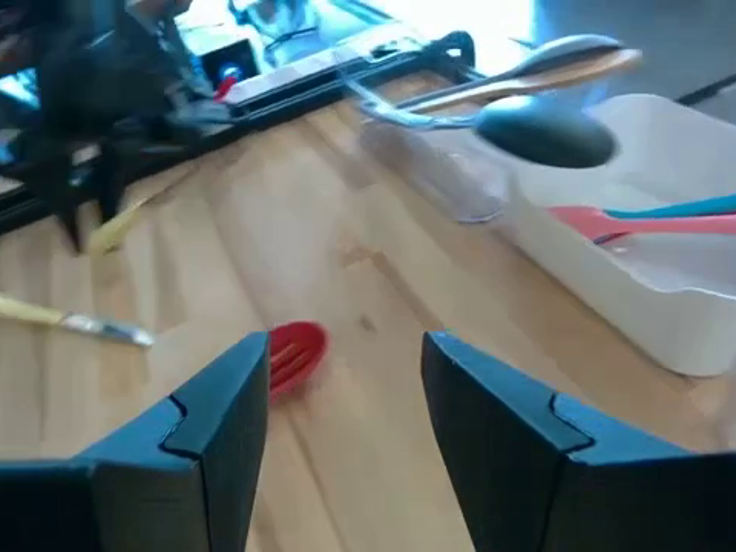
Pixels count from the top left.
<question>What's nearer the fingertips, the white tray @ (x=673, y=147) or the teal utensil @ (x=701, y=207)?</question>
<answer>teal utensil</answer>
